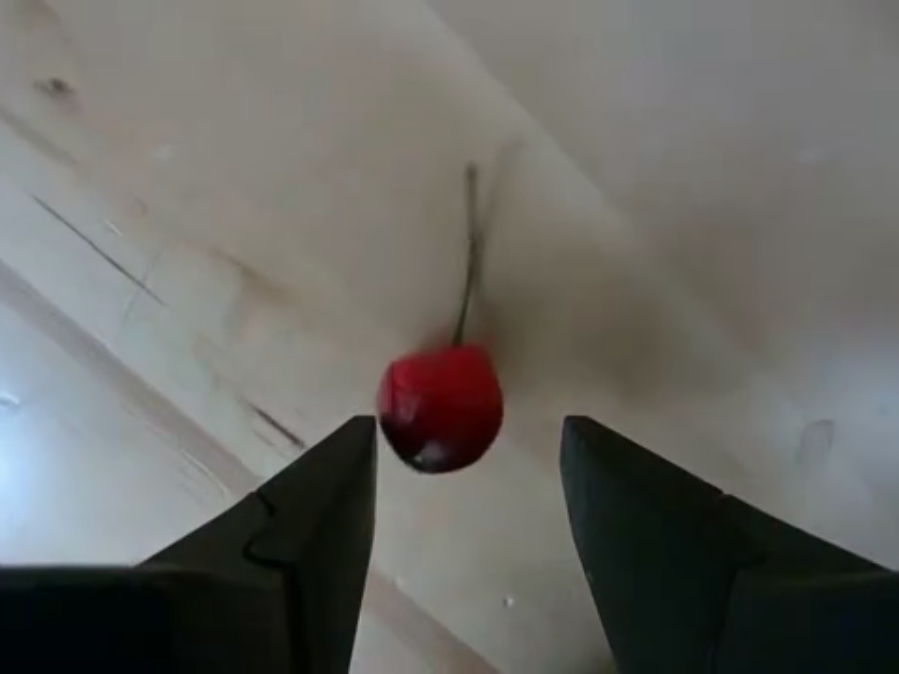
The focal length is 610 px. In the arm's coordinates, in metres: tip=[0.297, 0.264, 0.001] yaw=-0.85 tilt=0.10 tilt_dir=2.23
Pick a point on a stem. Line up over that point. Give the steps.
Stem: pixel (472, 171)
Where the gripper would land: (481, 448)
Gap right in the picture ≈ -0.003 m
Gap up in the picture ≈ 0.047 m
Picture right, in the arm's axes = (cos(yaw), sin(yaw)) = (cos(-0.85), sin(-0.85)) = (0.660, -0.751)
Picture up, in the arm's axes = (-sin(yaw), cos(yaw)) = (0.751, 0.660)
Move = gap right × picture right + gap up × picture up = -0.003 × (0.660, -0.751) + 0.047 × (0.751, 0.660) = (0.033, 0.033) m
New position = tip + move = (0.297, 0.264) + (0.033, 0.033) = (0.330, 0.297) m
Distance to move = √(0.033² + 0.033²) = 0.047 m
Already lined up (within 0.02 m)? 0.047 ≥ 0.02, so no
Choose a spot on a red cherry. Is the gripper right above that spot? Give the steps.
Red cherry: pixel (441, 401)
Where the gripper would land: (481, 448)
Gap right in the picture ≈ -0.008 m
Gap up in the picture ≈ 0.009 m
Picture right, in the arm's axes = (cos(yaw), sin(yaw)) = (cos(-0.85), sin(-0.85)) = (0.660, -0.751)
Picture up, in the arm's axes = (-sin(yaw), cos(yaw)) = (0.751, 0.660)
Move = gap right × picture right + gap up × picture up = -0.008 × (0.660, -0.751) + 0.009 × (0.751, 0.660) = (0.001, 0.012) m
New position = tip + move = (0.297, 0.264) + (0.001, 0.012) = (0.298, 0.276) m
Distance to move = √(0.001² + 0.012²) = 0.012 m
Lined up (within 0.02 m)? 0.012 < 0.02, so yes
